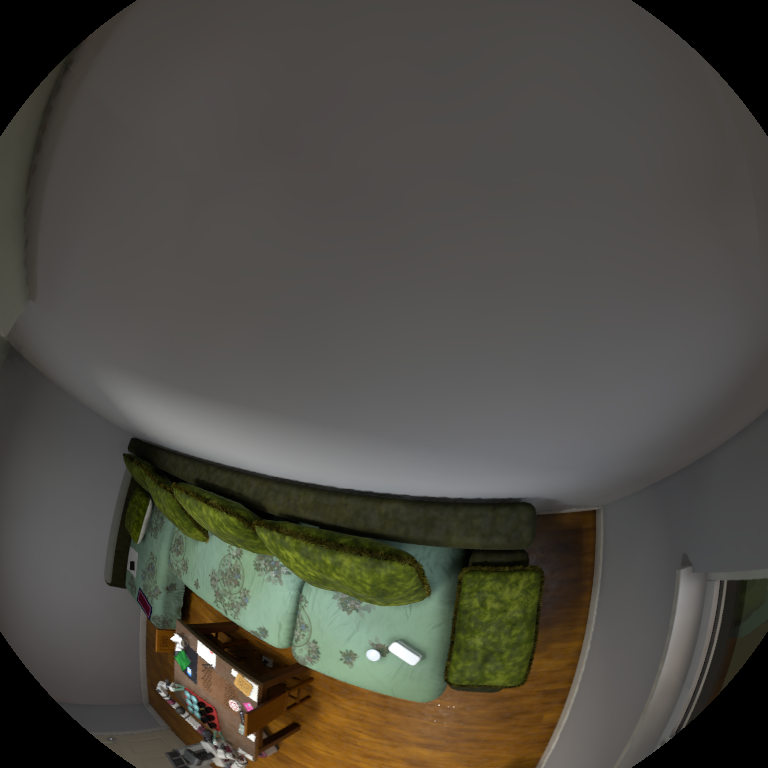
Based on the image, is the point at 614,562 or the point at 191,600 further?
the point at 191,600

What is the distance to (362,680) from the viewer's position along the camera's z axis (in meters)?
0.811

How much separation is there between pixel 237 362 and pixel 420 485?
724 millimetres

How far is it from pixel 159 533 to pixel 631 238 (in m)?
3.191

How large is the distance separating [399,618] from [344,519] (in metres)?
0.606

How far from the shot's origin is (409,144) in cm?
10.8

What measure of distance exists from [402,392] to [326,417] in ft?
0.569

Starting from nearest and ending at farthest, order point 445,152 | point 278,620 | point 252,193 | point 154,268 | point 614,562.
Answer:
point 445,152 → point 252,193 → point 154,268 → point 614,562 → point 278,620

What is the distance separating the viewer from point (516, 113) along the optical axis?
7.9 centimetres

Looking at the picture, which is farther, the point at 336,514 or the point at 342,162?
the point at 336,514

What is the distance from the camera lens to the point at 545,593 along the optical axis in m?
1.118

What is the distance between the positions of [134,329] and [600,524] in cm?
212.6

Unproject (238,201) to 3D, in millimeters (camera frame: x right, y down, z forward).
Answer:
(-102, -128, 145)

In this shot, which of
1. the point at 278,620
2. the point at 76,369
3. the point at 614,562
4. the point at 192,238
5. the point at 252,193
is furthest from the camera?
the point at 278,620

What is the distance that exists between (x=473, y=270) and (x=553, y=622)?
1971 millimetres

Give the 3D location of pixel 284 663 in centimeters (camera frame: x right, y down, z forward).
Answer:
(-78.0, 219.1, 125.0)

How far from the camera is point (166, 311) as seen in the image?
0.260 m

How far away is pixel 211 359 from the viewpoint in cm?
34.7

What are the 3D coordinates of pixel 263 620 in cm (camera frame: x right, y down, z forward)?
(-73.5, 144.2, 112.3)

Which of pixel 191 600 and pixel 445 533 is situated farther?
pixel 191 600

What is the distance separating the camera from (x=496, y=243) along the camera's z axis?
0.153 metres

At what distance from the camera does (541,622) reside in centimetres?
101.6

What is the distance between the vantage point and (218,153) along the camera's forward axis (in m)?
0.110
